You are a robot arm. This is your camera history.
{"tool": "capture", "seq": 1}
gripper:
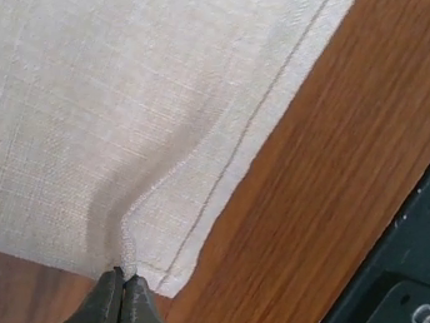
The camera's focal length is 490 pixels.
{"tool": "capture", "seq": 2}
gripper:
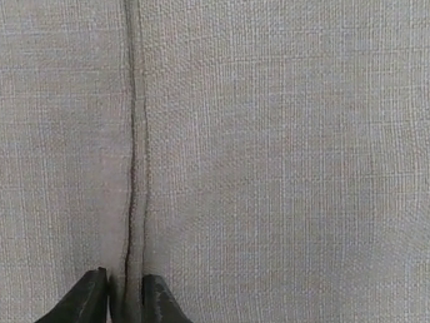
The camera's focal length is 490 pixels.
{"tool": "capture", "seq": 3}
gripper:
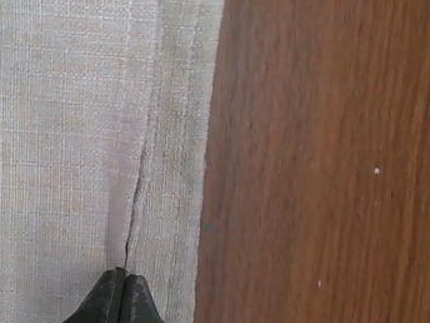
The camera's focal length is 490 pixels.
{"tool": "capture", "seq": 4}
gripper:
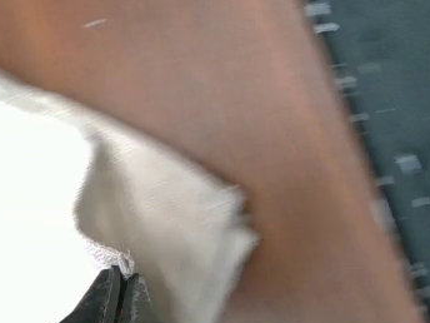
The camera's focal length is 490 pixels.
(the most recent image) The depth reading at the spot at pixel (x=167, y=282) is 7.1 inches.
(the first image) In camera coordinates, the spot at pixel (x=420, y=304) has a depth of 10.5 inches.
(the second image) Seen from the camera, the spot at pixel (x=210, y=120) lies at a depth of 5.8 inches.
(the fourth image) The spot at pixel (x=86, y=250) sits 7.3 inches from the camera.
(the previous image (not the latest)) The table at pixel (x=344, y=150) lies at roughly 7.6 inches from the camera.
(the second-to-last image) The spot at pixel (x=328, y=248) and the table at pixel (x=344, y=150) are 1.5 inches apart.
